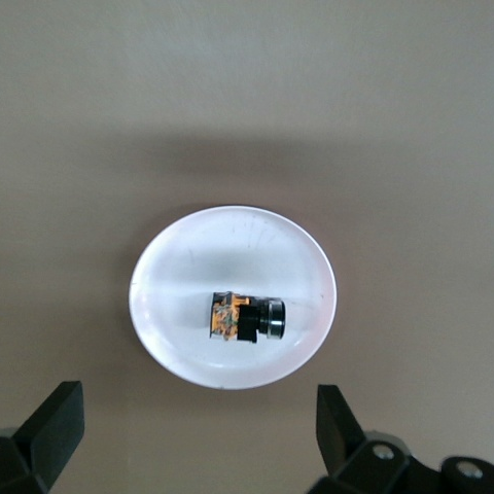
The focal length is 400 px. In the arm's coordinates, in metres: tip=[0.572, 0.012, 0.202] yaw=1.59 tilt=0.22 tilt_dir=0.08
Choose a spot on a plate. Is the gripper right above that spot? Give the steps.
Plate: pixel (240, 249)
Spot straight below the gripper: (212, 241)
Error right in the image ≈ 0.025 m
Error up in the image ≈ -0.008 m
Image right, in the arm's axes = (cos(yaw), sin(yaw)) = (cos(1.59), sin(1.59)) = (-0.019, 1.000)
Image up, in the arm's axes = (-sin(yaw), cos(yaw)) = (-1.000, -0.019)
Move = error right × image right + error up × image up = 0.025 × (-0.019, 1.000) + (-0.008) × (-1.000, -0.019) = (0.008, 0.025) m
Goal = tip + move = (0.572, 0.012) + (0.008, 0.025) = (0.580, 0.037) m
Distance to move = √(0.008² + 0.025²) = 0.026 m
Lined up (within 0.02 m)? 0.026 ≥ 0.02, so no
